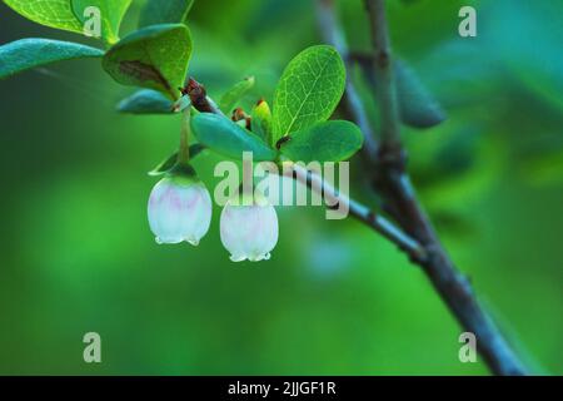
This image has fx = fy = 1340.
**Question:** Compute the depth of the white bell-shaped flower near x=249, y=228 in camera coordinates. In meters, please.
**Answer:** 0.114 meters

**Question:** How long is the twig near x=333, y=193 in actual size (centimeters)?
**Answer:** 2.8 centimeters

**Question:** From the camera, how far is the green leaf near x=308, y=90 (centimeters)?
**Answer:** 10.8 centimeters

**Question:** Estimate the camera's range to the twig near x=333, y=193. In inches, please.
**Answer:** 4.8 inches

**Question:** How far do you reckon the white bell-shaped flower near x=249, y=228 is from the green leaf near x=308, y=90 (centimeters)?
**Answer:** 1.4 centimeters

